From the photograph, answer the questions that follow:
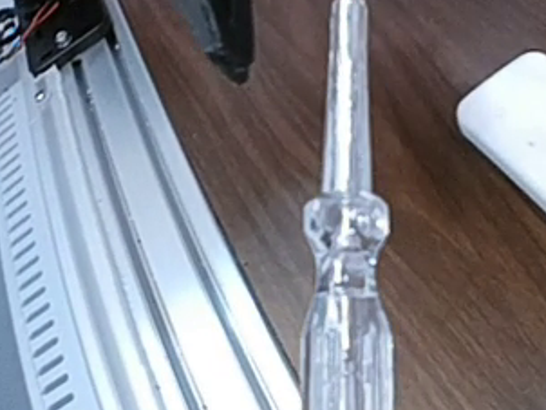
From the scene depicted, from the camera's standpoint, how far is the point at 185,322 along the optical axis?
27.3cm

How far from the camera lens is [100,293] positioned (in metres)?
0.298

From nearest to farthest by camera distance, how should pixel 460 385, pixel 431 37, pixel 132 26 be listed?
pixel 460 385, pixel 431 37, pixel 132 26

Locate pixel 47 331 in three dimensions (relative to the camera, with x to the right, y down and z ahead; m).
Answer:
(-0.117, 0.065, 0.299)

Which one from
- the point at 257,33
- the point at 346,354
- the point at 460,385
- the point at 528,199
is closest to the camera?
the point at 346,354

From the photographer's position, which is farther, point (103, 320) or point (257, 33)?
point (257, 33)

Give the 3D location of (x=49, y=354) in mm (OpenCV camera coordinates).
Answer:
(-114, 75, 292)

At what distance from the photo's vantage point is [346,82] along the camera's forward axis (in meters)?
0.100

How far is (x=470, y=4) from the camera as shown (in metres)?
0.304

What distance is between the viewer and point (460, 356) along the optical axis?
0.220 meters

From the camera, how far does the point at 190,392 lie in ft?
0.835

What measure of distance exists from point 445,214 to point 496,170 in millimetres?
30

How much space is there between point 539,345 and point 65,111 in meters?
0.308

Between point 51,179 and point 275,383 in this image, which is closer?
point 275,383

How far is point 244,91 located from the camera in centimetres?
33.1

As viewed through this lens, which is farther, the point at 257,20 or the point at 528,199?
the point at 257,20

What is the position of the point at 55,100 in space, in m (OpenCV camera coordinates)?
(-0.147, -0.070, 0.393)

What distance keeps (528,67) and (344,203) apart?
19.6 centimetres

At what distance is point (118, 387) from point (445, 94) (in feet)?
0.673

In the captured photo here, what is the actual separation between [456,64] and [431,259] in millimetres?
105

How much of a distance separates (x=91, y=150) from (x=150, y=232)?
8.0cm

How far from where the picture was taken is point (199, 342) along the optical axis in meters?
0.265

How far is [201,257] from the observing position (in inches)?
11.31
